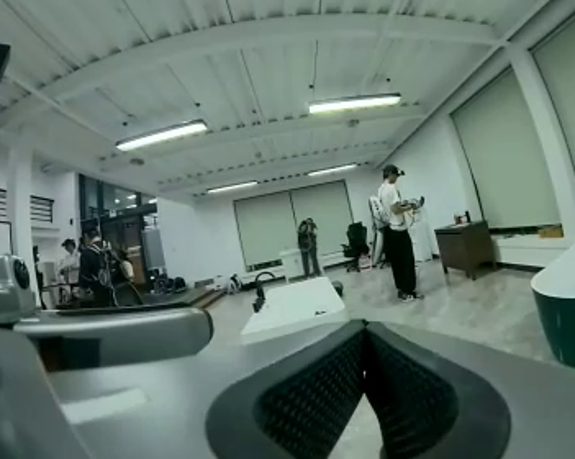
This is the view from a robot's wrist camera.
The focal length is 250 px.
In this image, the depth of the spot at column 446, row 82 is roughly 8.3 feet.
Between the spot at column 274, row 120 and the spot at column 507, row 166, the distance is 10.9 feet.
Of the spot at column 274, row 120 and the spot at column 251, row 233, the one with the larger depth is the spot at column 251, row 233.
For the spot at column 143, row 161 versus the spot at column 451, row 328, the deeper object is the spot at column 143, row 161.
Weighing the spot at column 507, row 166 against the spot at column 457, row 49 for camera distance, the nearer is the spot at column 457, row 49.
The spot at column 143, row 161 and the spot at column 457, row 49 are 14.1 feet apart.
